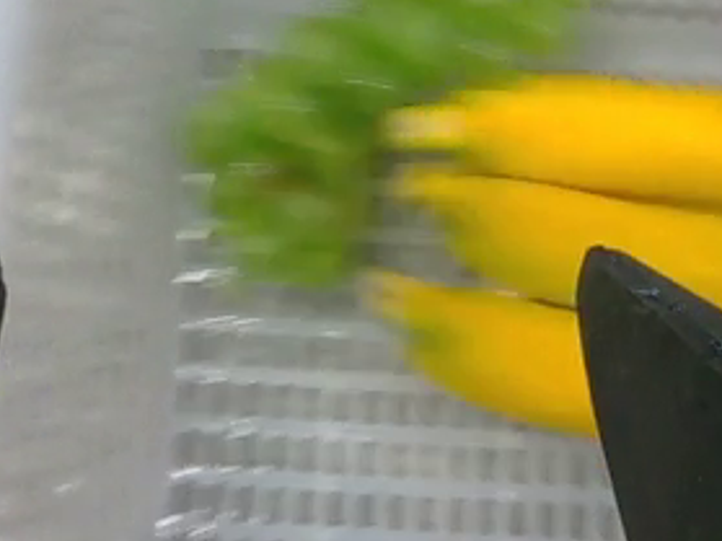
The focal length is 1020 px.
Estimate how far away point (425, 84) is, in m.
0.316
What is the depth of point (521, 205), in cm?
30.2
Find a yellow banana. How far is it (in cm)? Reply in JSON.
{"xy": [619, 138], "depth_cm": 30.2}
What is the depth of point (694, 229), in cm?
30.0
